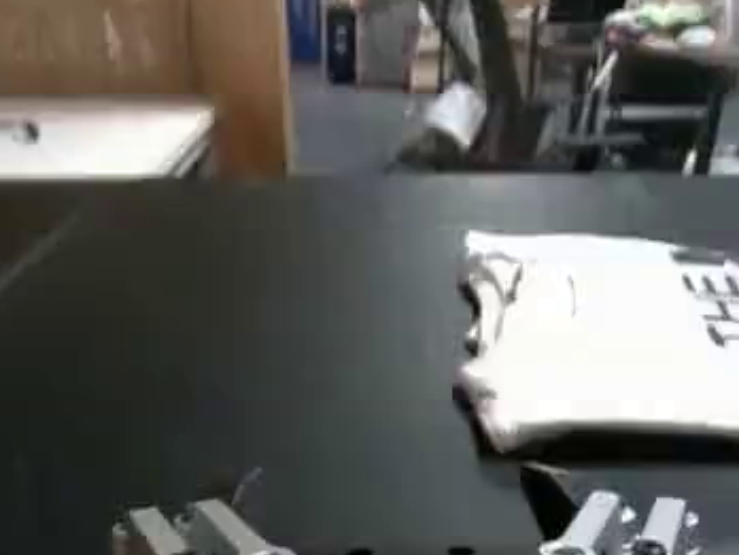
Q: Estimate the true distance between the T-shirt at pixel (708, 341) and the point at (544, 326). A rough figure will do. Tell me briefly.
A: 9cm
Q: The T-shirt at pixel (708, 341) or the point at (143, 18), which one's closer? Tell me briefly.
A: The T-shirt at pixel (708, 341).
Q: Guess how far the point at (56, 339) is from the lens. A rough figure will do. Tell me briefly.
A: It's roughly 45cm from the lens.
